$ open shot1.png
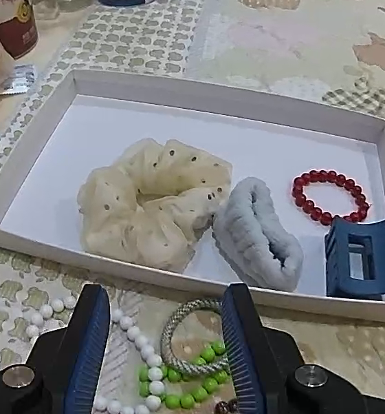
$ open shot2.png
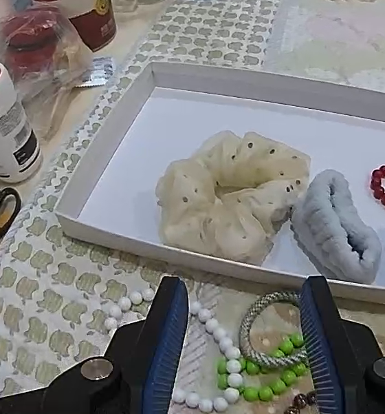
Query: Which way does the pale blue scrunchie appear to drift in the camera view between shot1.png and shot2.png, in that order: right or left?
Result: right
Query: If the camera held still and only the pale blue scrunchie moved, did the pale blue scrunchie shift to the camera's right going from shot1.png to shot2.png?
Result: yes
